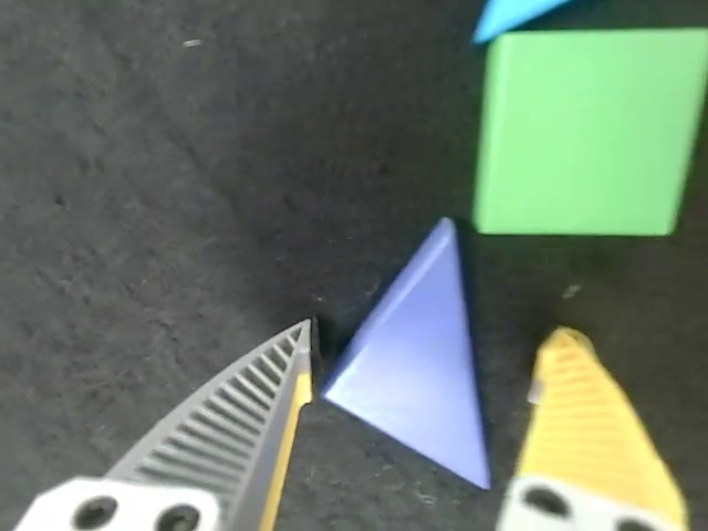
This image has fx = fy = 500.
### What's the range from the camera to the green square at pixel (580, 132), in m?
Approx. 0.086 m.

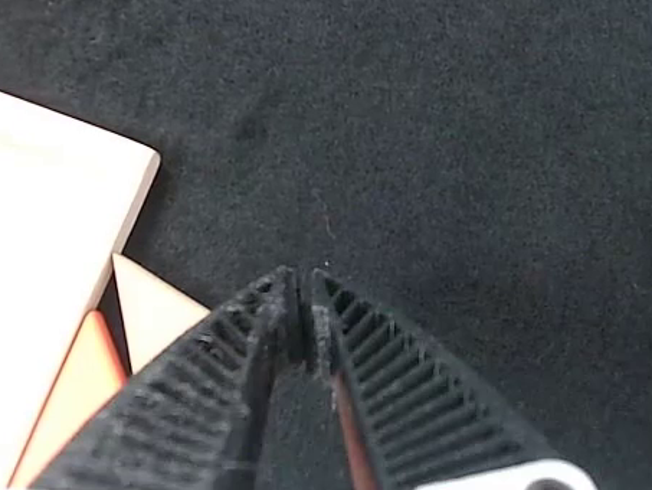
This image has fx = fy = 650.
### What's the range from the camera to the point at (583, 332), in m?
Approx. 0.174 m.

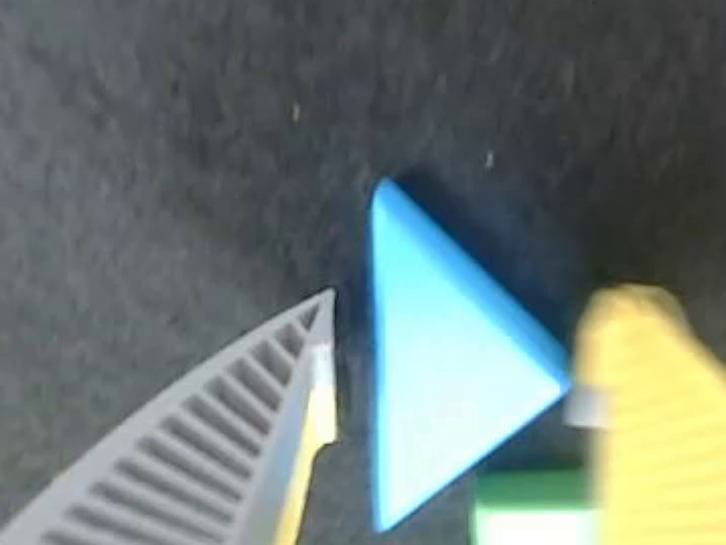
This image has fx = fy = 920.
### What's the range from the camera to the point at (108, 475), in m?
Approx. 0.093 m.

